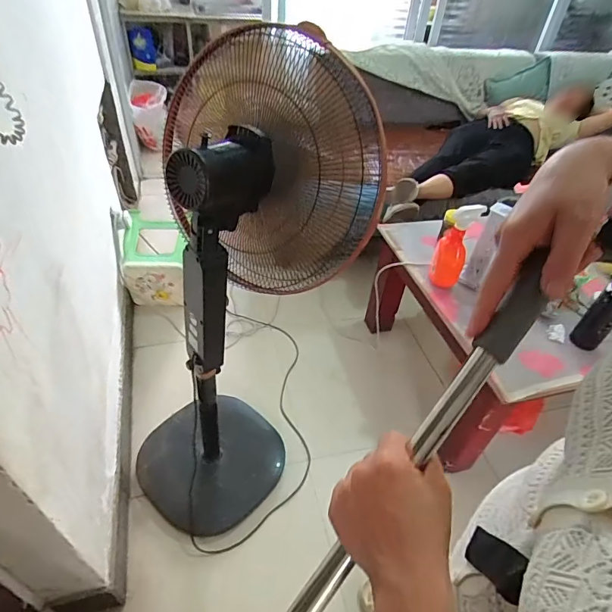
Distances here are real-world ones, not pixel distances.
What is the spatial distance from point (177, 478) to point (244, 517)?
22.8cm

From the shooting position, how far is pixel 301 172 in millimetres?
889

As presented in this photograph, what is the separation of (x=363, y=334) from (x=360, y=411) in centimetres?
40.7

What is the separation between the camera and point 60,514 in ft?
2.672

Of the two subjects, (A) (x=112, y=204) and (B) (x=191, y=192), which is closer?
(B) (x=191, y=192)

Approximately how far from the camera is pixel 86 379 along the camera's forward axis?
1.100m

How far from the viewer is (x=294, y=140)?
0.831m

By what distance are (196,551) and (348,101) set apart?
3.825 feet

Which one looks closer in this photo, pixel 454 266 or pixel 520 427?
pixel 454 266

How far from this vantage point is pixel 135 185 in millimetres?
2678

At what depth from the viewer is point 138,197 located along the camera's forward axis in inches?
104.59

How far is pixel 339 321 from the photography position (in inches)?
80.63

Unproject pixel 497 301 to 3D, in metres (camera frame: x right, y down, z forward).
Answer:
(0.155, -0.004, 0.347)

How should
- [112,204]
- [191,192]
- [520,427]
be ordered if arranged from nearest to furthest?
[191,192] < [520,427] < [112,204]

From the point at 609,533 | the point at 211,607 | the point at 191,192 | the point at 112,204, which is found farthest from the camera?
the point at 112,204

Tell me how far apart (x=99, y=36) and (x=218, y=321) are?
1.964 meters

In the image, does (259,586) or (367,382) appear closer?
(259,586)

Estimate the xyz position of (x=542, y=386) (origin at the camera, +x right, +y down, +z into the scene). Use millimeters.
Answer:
(654, 223, 1179)

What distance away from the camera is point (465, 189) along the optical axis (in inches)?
90.93

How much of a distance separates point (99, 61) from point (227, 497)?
1.995 metres

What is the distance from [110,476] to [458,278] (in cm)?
122.9

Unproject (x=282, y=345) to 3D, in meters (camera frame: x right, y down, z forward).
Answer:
(-0.099, 0.162, 1.772)

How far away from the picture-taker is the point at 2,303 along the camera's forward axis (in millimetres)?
686
